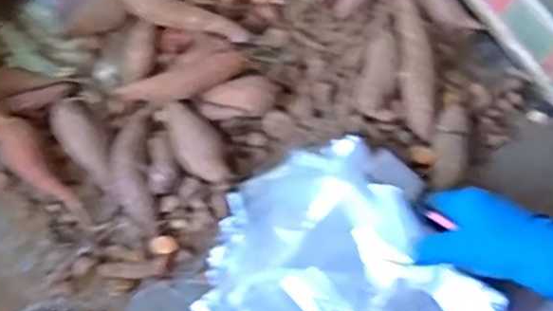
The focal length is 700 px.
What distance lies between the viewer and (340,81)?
2.118 feet

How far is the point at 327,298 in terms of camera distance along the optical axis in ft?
1.798

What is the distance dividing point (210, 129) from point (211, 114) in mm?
18

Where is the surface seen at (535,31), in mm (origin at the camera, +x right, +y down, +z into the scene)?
(228, -110, 631)

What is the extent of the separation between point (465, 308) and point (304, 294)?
0.124 meters

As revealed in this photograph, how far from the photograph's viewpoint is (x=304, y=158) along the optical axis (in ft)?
1.903

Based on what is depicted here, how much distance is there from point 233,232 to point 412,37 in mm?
251

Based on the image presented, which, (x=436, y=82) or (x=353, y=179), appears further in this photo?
(x=436, y=82)

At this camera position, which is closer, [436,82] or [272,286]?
[272,286]

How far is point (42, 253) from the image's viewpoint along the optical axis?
58.5 centimetres

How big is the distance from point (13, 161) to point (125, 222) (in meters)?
0.113

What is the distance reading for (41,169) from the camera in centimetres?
59.5

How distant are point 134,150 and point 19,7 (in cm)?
22.1

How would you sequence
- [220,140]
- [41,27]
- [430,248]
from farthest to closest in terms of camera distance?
[41,27]
[220,140]
[430,248]

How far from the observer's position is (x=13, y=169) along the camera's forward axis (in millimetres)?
593

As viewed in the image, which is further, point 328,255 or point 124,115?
point 124,115

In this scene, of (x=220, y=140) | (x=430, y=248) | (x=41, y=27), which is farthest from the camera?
(x=41, y=27)

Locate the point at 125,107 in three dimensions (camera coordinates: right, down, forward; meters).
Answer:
(-0.138, -0.044, 0.628)

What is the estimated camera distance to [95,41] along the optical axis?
66.7cm

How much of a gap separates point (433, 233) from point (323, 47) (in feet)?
0.728

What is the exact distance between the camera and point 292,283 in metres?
0.549

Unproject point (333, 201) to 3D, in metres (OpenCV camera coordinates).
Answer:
(0.046, 0.037, 0.567)

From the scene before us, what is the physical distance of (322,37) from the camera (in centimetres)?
67.9
